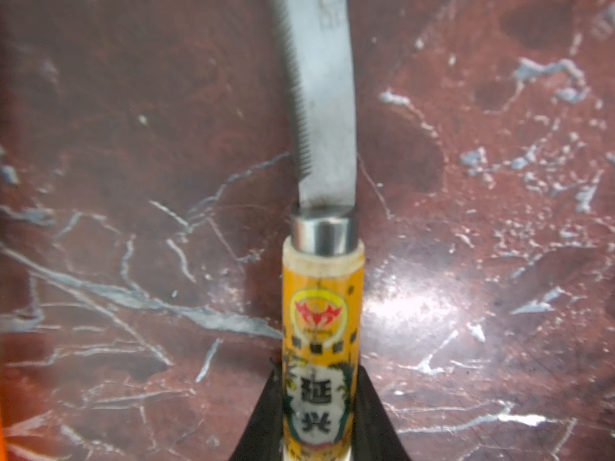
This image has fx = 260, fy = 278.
i need the depth for the small sickle at pixel column 320, row 310
a) 60 mm b) 28 mm
a) 60 mm
Please determine how far apart the small sickle at pixel column 320, row 310 and the spot at pixel column 80, row 271 are.
a) 52 mm b) 76 mm c) 36 mm
b) 76 mm
In this picture, how far from the camera is the spot at pixel column 80, row 271?
a) 82 mm b) 38 mm
a) 82 mm
Report the depth value at the spot at pixel column 295, row 381.
a) 105 mm b) 70 mm c) 46 mm d) 158 mm
b) 70 mm
Estimate the camera's range to the spot at pixel column 531, row 285.
a) 26 mm b) 46 mm c) 82 mm
c) 82 mm
What is the depth value of the spot at pixel column 577, row 134?
a) 66 mm b) 30 mm
a) 66 mm
Looking at this photo, what's the depth of the spot at pixel column 241, row 271?
a) 116 mm b) 81 mm
b) 81 mm
Measure how far the spot at pixel column 447, row 297 and the spot at pixel column 443, row 80 are from each other.
a) 61 mm b) 122 mm c) 483 mm d) 242 mm
a) 61 mm
